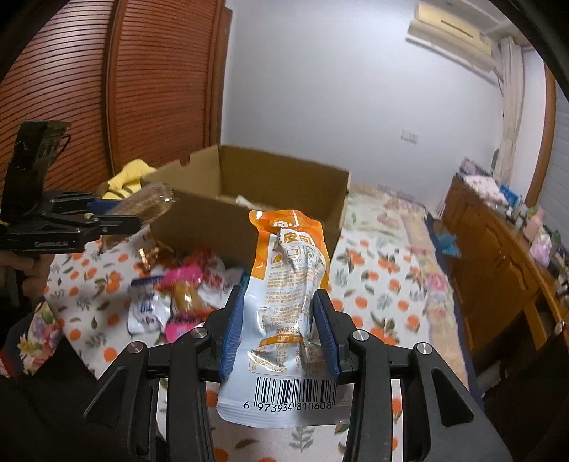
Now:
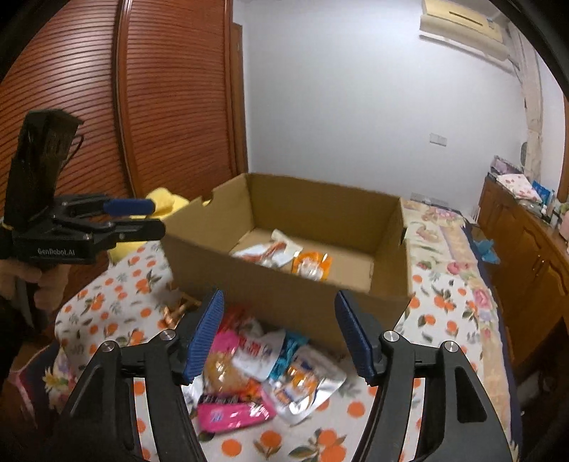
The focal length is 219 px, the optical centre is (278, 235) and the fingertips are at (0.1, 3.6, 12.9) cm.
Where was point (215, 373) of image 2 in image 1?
[181, 298]
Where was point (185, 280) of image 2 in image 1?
[159, 230]
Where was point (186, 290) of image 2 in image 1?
[160, 238]
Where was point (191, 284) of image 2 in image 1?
[163, 233]
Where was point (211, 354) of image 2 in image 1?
[179, 282]
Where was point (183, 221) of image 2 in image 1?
[159, 180]
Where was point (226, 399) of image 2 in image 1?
[190, 321]
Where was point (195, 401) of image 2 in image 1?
[163, 324]
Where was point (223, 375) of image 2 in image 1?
[189, 302]
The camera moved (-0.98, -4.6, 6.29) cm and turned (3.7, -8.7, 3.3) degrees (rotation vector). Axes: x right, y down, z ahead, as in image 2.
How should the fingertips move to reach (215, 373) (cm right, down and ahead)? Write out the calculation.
In image 1: (181, 298)
Lens distortion: too large to triangulate
Estimated depth ≈ 18.6 cm
Right of the camera ≈ -6.5 cm
Down from the camera ≈ 14.2 cm
Offset = (right, down, depth) - fingertips = (-6.5, 14.2, 18.6) - (0.1, 3.6, 12.9) = (-6.6, 10.6, 5.7) cm
If I closed now, would that point be between the fingertips? no
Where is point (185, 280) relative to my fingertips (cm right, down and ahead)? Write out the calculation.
In image 1: (159, 230)
Lens distortion: too large to triangulate
Estimated depth ≈ 29.1 cm
Right of the camera ≈ -13.4 cm
Down from the camera ≈ 6.4 cm
Offset = (right, down, depth) - fingertips = (-13.4, 6.4, 29.1) - (0.1, 3.6, 12.9) = (-13.5, 2.8, 16.2) cm
If I closed now, would that point be between the fingertips? no
